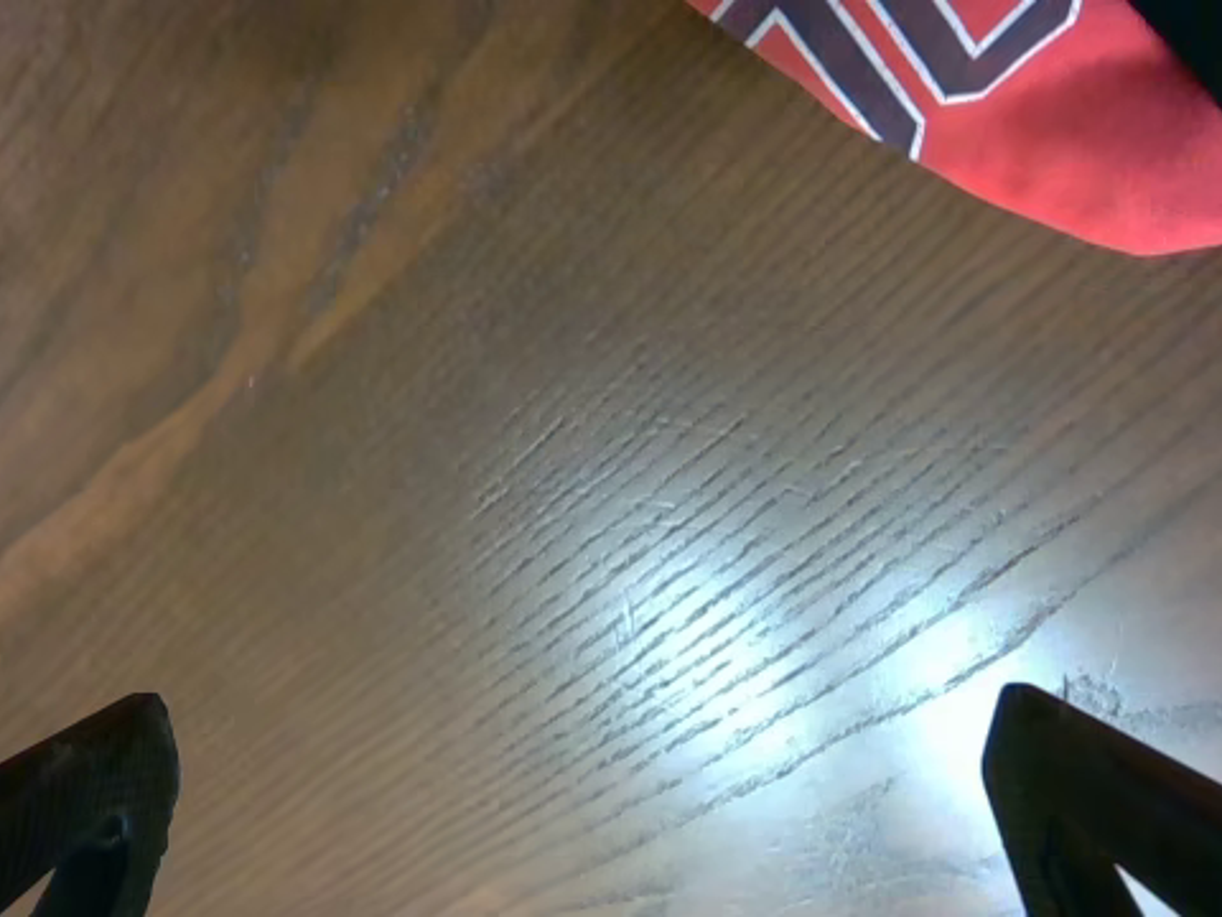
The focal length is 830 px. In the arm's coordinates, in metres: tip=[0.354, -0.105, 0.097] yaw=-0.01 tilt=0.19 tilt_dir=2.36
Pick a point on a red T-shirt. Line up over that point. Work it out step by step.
Red T-shirt: pixel (1029, 92)
Spot straight below the gripper: (636, 467)
Error right in the image ≈ 0.073 m
Error up in the image ≈ 0.081 m
Image right, in the arm's axes = (cos(yaw), sin(yaw)) = (cos(-0.01), sin(-0.01)) = (1.000, -0.010)
Image up, in the arm's axes = (-sin(yaw), cos(yaw)) = (0.010, 1.000)
Move = error right × image right + error up × image up = 0.073 × (1.000, -0.010) + 0.081 × (0.010, 1.000) = (0.074, 0.080) m
Goal = tip + move = (0.354, -0.105) + (0.074, 0.080) = (0.428, -0.025) m
Distance to move = √(0.074² + 0.080²) = 0.109 m
Lined up before moving (within 0.02 m)? 0.109 ≥ 0.02, so no
